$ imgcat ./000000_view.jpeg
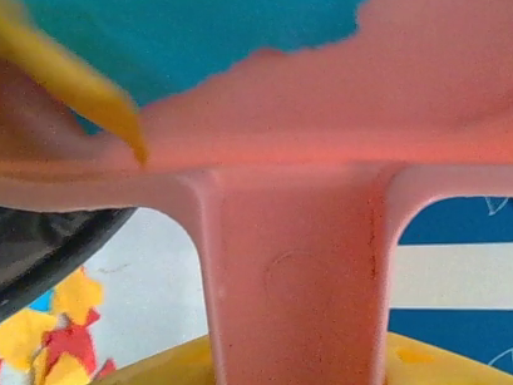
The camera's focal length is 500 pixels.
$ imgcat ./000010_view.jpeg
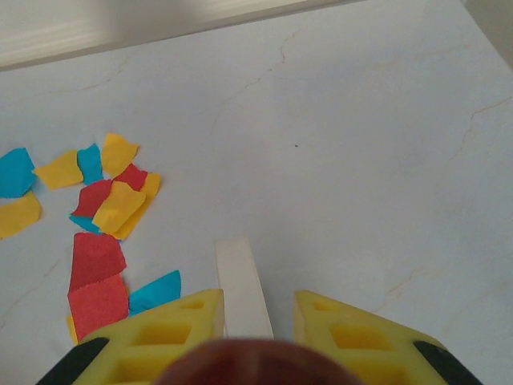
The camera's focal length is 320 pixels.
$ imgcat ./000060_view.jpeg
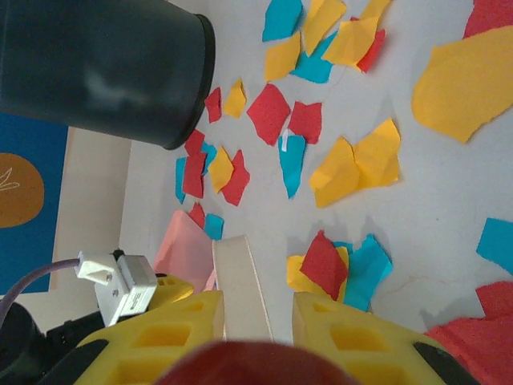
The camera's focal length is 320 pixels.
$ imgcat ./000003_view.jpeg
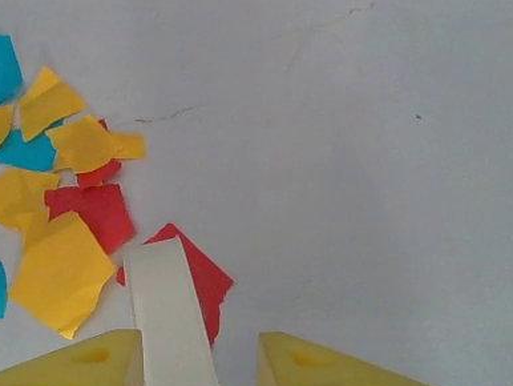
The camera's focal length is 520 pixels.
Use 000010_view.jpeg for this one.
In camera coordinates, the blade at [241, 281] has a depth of 0.168 m.
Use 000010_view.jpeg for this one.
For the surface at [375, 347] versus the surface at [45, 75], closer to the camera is the surface at [375, 347].
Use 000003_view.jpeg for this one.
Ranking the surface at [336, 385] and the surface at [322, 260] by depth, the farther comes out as the surface at [322, 260].
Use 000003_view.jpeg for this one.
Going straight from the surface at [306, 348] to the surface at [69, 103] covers 0.336 m.
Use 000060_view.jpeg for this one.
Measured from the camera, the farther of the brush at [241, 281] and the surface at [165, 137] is the surface at [165, 137].
